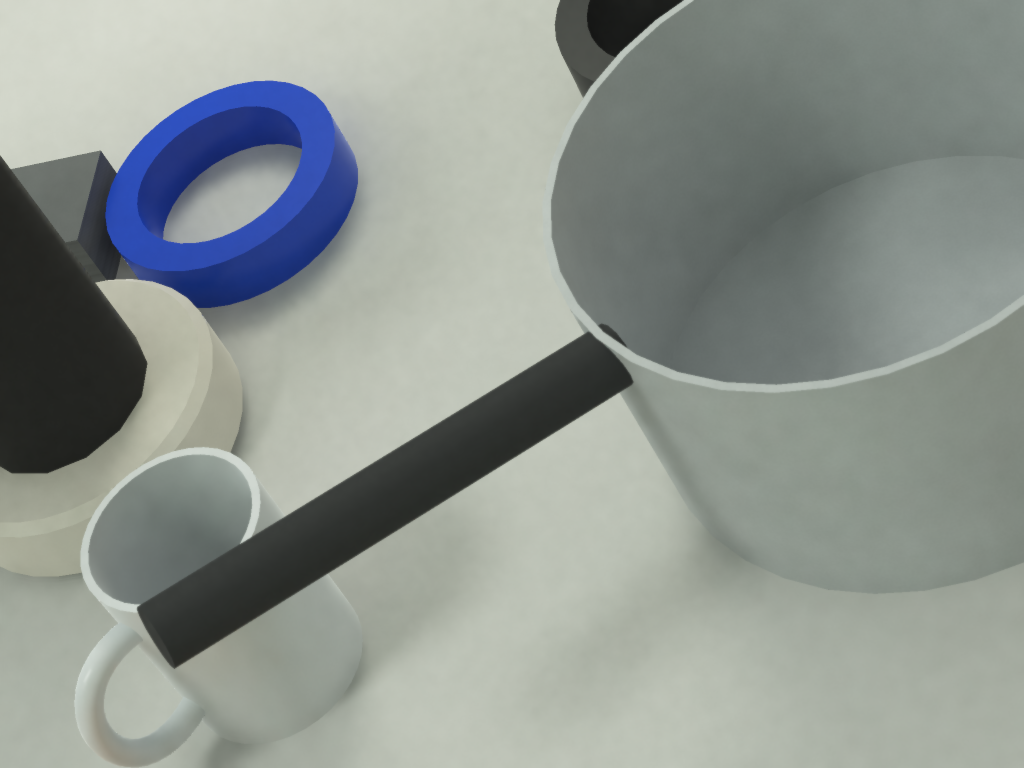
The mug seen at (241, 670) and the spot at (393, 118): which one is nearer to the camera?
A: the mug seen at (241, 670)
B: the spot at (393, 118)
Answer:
A
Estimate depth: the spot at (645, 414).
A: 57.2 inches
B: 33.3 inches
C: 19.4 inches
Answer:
B
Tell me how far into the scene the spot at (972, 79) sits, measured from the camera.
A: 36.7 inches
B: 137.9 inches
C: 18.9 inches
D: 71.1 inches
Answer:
A
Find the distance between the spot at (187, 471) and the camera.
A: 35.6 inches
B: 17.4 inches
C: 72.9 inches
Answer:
A
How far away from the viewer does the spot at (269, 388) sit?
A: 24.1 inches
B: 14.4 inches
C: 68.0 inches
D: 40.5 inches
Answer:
D
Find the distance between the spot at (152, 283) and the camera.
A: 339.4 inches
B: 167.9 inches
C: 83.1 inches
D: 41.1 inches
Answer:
D
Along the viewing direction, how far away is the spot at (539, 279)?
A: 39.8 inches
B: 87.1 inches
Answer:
A
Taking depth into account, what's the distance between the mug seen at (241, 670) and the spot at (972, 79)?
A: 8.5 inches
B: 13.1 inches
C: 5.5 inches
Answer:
B
